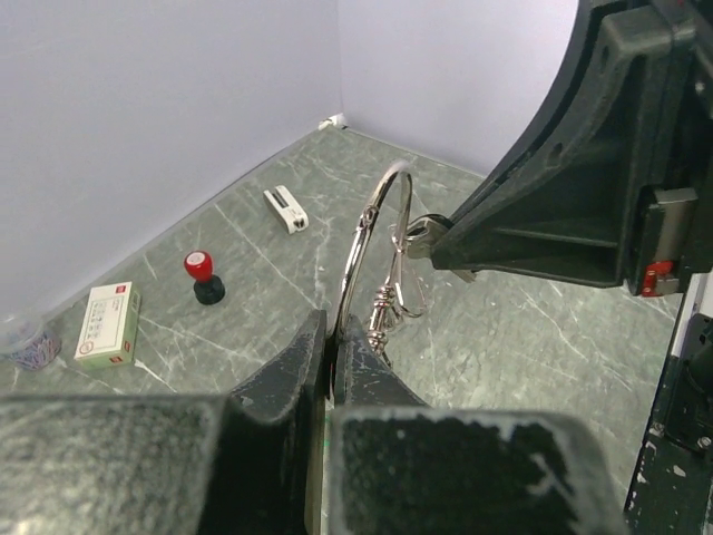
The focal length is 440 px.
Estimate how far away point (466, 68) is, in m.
0.747
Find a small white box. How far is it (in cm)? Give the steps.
Location: (107, 337)
Opposite edges: (102, 367), (114, 284)
Apparent size = √((114 - 102)² + (367 - 284)²) = 84 px
True size ≈ 11.3 cm
Distance from the camera = focal length · true size / apparent size = 440 · 11.3 / 84 = 59.2 cm
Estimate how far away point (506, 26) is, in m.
0.668
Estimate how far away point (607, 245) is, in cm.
16.5
